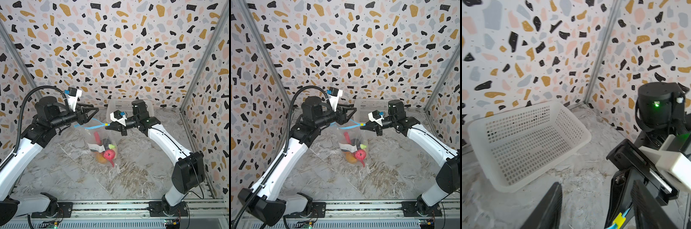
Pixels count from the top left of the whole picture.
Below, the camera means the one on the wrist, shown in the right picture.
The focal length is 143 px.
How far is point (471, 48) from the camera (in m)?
0.38
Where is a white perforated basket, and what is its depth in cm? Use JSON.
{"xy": [528, 142], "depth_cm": 58.5}
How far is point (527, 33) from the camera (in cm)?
47.4
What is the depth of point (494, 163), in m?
0.48
